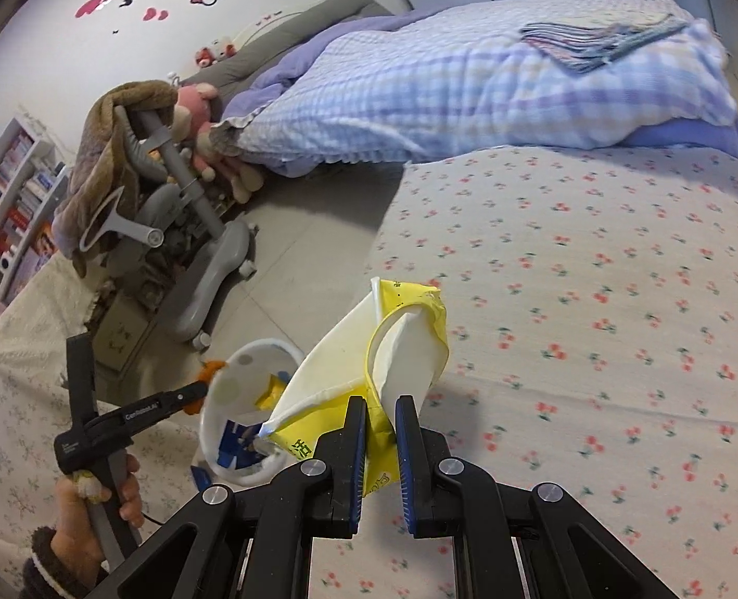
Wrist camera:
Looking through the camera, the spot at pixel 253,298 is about 106.1 cm away.
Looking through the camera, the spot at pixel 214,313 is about 115.8 cm away.
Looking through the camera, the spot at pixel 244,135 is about 114.2 cm away.
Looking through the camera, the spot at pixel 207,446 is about 34.3 cm away.
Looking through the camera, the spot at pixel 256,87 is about 121.1 cm away.
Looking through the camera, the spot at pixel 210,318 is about 115.5 cm away.
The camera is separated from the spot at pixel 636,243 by 21.0 cm.
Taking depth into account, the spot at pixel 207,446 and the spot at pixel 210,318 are 91.9 cm apart.
